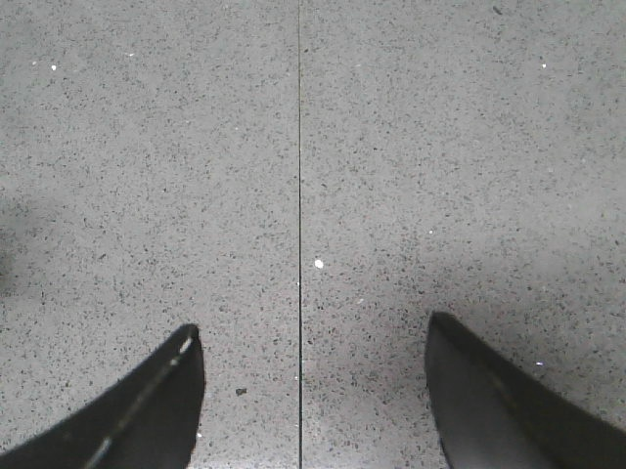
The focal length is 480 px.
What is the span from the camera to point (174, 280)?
359 millimetres

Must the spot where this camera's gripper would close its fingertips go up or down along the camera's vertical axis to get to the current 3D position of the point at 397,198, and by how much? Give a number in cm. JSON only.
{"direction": "up", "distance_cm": 5.0}

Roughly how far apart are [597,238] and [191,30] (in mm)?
375

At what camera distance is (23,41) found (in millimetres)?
467

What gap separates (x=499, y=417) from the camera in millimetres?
75

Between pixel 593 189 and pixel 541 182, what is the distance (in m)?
0.034

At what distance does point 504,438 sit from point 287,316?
0.271 metres

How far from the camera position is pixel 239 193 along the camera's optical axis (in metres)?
0.378

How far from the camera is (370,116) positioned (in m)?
0.387

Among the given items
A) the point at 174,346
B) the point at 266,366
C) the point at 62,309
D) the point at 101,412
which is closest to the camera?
the point at 101,412

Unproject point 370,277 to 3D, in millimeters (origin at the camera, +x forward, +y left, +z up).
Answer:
(340, -43, -39)

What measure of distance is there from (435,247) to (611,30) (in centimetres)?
23.2

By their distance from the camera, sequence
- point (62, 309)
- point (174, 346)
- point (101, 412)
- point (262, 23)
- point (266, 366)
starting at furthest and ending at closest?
point (262, 23) > point (62, 309) > point (266, 366) > point (174, 346) > point (101, 412)

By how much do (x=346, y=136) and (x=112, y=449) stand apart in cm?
33.7

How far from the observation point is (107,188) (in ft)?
1.298

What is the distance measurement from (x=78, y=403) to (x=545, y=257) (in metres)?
0.335

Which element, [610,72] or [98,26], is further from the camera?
[98,26]

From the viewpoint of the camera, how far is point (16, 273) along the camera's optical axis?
378 millimetres

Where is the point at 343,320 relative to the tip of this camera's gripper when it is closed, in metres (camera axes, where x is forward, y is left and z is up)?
(0.216, -0.020, -0.036)

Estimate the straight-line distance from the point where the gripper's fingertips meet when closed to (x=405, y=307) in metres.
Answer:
0.224

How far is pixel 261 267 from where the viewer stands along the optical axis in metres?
0.354

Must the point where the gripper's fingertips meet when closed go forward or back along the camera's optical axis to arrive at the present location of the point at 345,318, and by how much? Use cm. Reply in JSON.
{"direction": "forward", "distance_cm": 21.7}

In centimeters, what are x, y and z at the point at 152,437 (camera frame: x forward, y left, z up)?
(8.1, 2.6, -3.5)

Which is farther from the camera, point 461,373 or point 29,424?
point 29,424

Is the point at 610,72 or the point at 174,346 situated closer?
the point at 174,346

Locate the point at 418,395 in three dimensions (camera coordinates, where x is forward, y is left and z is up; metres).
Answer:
(0.310, -0.069, -0.110)

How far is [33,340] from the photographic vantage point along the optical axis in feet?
1.169
